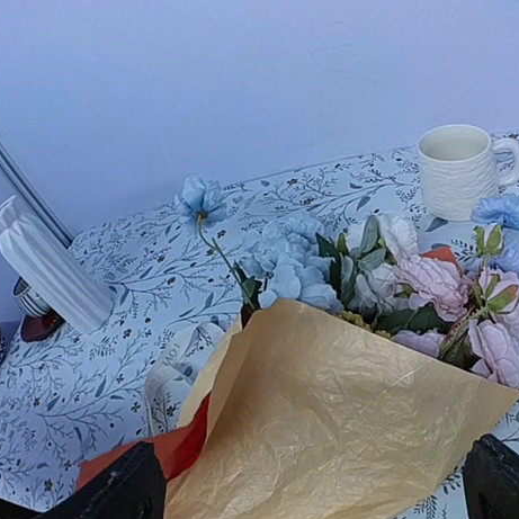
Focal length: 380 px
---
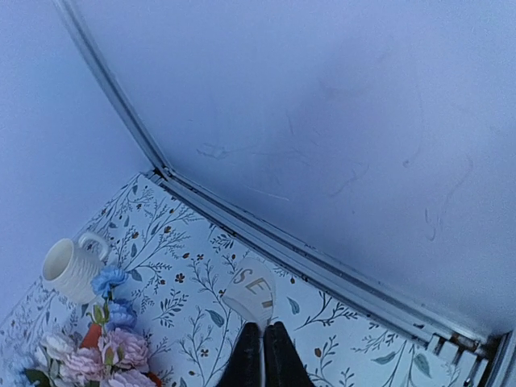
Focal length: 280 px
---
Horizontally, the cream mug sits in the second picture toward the left.
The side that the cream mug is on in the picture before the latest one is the right.
